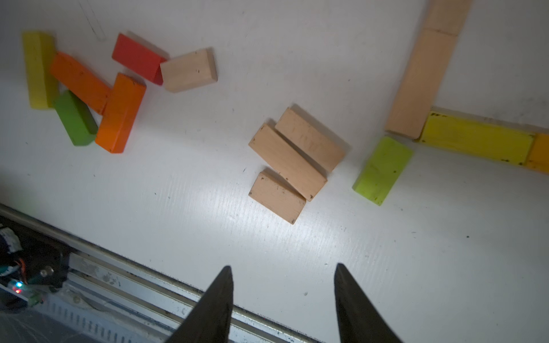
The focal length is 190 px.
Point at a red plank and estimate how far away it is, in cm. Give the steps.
Location: (137, 58)
Edges: (133, 72), (147, 47)
Span in the image = sqrt((147 - 133)**2 + (72 - 47)**2) = 29 px
Actual span ~ 3.2 cm
Depth = focal length * actual span / span in the image = 190 * 3.2 / 29 = 21.0 cm
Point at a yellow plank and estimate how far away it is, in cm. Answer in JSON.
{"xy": [477, 140], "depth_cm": 18.0}
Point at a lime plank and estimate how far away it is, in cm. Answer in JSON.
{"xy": [383, 170], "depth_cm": 19.4}
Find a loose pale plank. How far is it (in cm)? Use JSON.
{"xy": [190, 70], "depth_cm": 22.1}
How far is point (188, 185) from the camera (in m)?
0.25
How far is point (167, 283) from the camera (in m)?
0.26
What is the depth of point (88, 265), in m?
0.28
